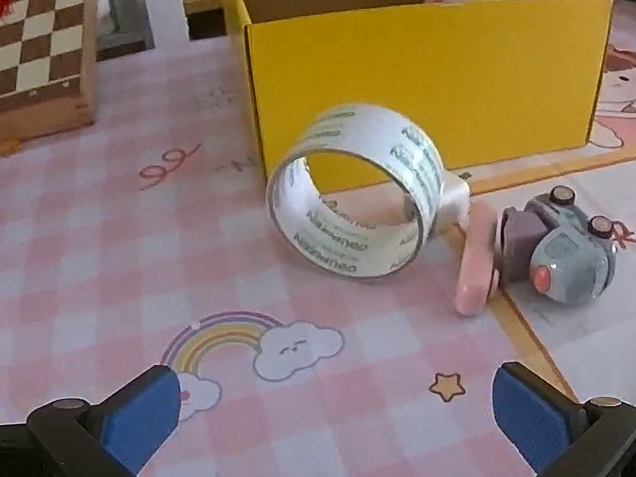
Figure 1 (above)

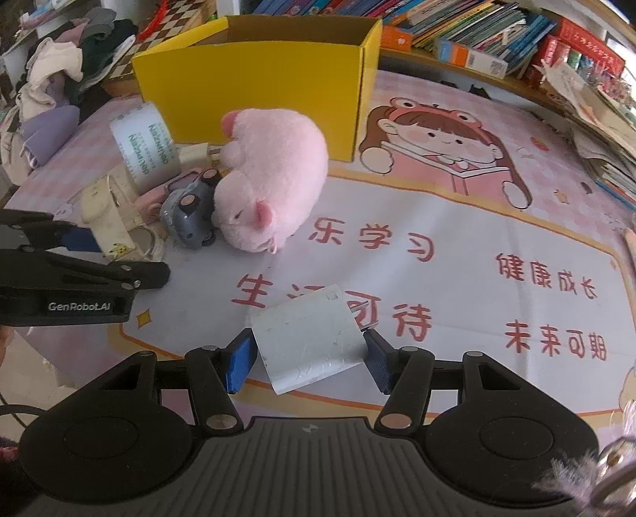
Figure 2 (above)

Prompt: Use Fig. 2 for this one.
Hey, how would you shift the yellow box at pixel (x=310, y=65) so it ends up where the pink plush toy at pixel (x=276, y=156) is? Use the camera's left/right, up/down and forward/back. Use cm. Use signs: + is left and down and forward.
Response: [+2.1, +9.1, -1.9]

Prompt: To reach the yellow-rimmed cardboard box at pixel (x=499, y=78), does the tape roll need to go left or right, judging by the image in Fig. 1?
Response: right

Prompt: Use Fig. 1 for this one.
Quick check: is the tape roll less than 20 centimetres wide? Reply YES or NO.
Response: YES

